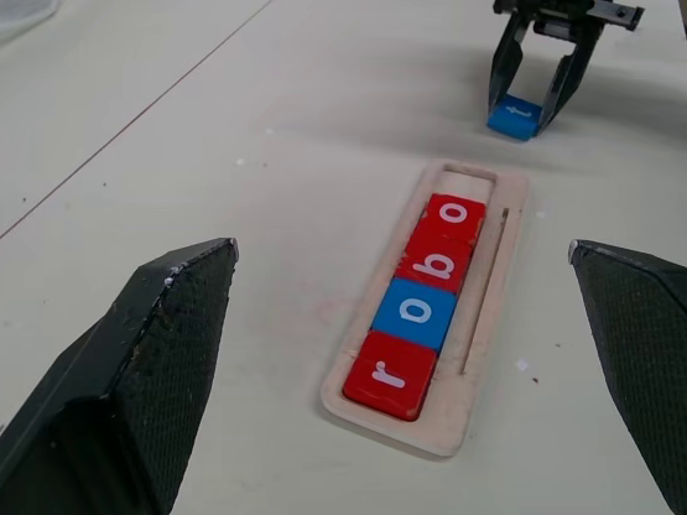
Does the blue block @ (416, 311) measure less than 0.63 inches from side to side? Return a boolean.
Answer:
false
